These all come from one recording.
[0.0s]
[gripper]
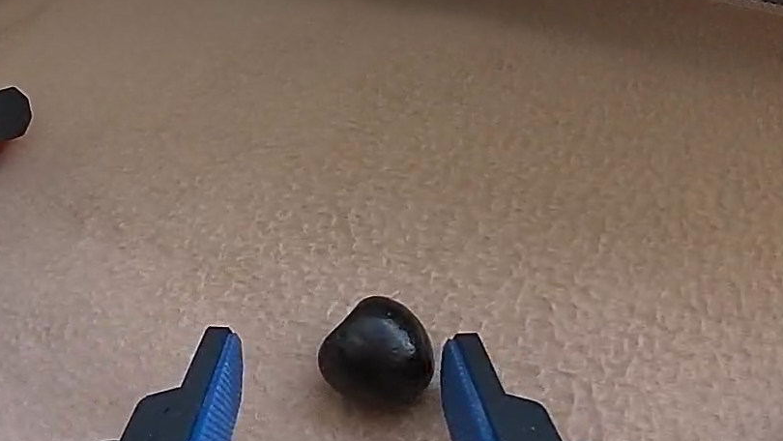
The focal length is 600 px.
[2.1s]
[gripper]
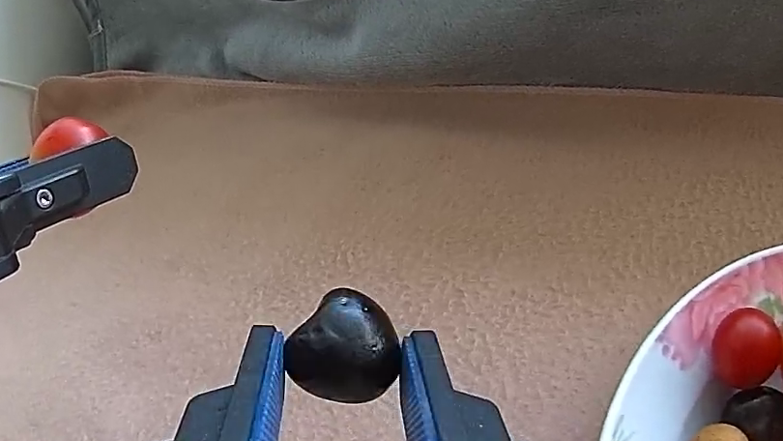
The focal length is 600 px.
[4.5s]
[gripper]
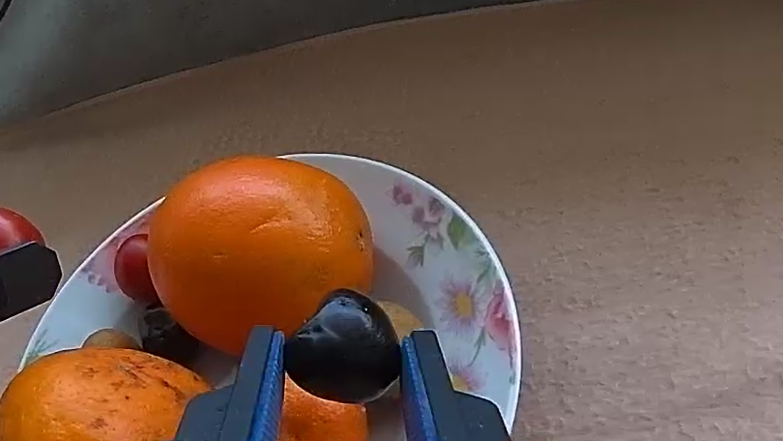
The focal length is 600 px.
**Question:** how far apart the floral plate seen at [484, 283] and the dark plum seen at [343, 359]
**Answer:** around 6.5 cm

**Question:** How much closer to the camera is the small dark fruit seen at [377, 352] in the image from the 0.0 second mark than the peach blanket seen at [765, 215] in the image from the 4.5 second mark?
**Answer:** 4.7 cm

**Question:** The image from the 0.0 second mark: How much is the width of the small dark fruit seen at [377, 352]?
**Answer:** around 2.4 cm

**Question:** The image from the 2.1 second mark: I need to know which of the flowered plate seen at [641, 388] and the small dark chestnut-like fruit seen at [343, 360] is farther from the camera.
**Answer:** the flowered plate

